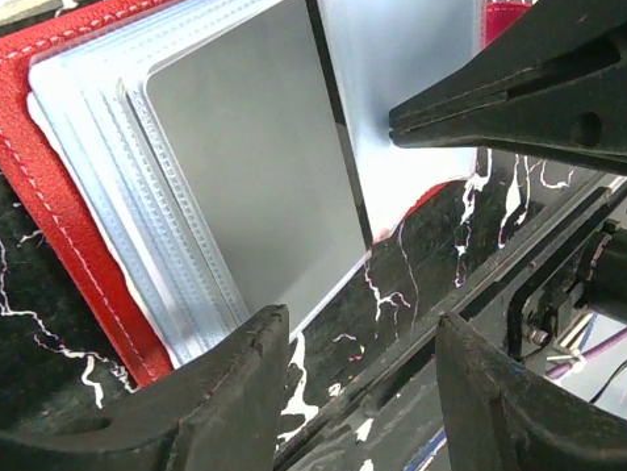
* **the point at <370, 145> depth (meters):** 0.18
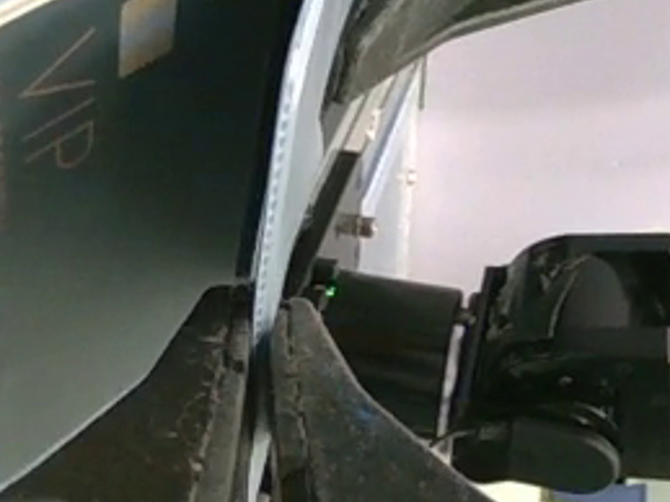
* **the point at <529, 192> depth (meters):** 0.73
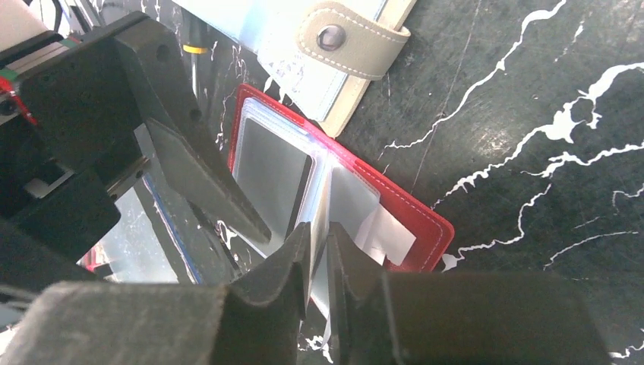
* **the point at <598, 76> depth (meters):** 0.10
